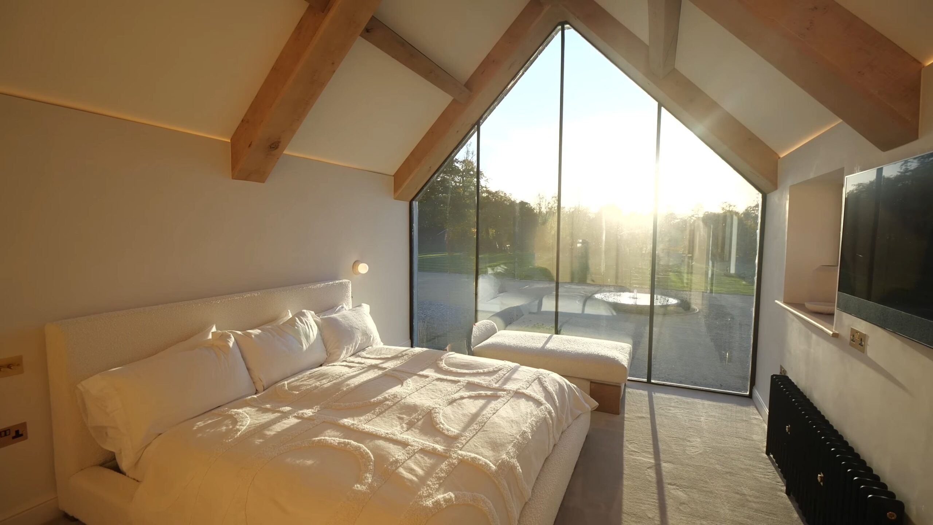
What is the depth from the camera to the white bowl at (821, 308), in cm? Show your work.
Edges: (804, 306), (835, 308)
True size parallel to the image plane ≈ 19.1 cm
Size in the image = √((835 − 804)² + (308 − 306)²) = 31 px
Focal length ≈ 420 px
Distance from the camera = focal length × true size ÷ size in the image = 420 × 19.1 ÷ 31 = 258.8 cm
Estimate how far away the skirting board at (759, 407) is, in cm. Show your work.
Edges: (753, 388), (767, 423)
True size parallel to the image plane ≈ 32.3 cm
Size in the image = √((767 − 753)² + (423 − 388)²) = 38 px
Distance from the camera = focal length × true size ÷ size in the image = 420 × 32.3 ÷ 38 = 357.0 cm
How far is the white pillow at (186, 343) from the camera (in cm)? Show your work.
Edges: (154, 356), (215, 324)
True size parallel to the image plane ≈ 41.2 cm
Size in the image = √((215 − 154)² + (356 − 324)²) = 69 px
Distance from the camera = focal length × true size ÷ size in the image = 420 × 41.2 ÷ 69 = 250.8 cm
